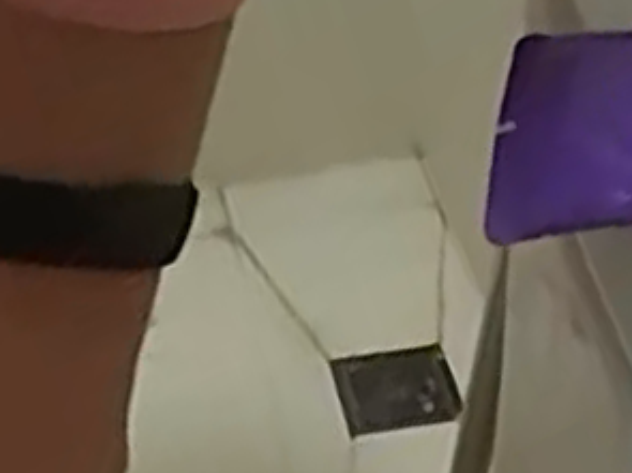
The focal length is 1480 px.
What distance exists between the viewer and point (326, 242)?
151.8 centimetres

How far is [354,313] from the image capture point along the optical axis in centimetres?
146.8

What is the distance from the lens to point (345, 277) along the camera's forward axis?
4.898 ft

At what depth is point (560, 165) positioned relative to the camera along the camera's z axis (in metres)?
0.275

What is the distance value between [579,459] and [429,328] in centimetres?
93.0

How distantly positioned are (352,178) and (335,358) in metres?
0.243

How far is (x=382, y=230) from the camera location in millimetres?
1523

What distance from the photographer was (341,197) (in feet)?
5.065

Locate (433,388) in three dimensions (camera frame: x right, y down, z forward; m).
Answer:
(0.107, 0.139, 1.357)

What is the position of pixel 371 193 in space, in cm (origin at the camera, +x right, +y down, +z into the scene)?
(5.8, -4.4, 154.2)

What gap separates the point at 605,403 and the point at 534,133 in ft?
0.838

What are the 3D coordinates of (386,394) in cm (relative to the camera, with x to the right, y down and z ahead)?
(6.3, 14.3, 134.0)

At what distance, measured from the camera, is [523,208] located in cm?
27.0

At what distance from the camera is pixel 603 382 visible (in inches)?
20.44

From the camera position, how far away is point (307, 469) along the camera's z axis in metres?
1.254
